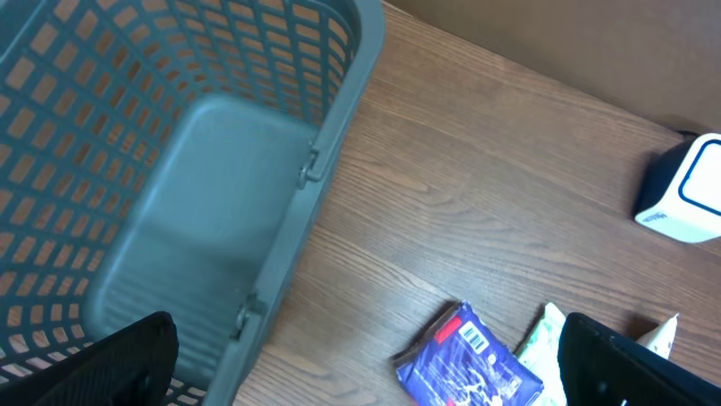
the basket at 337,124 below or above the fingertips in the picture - Above
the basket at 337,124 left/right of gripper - Left
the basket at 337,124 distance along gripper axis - 17.1 cm
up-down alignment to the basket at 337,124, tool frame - 1.3 cm up
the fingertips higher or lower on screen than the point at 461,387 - Higher
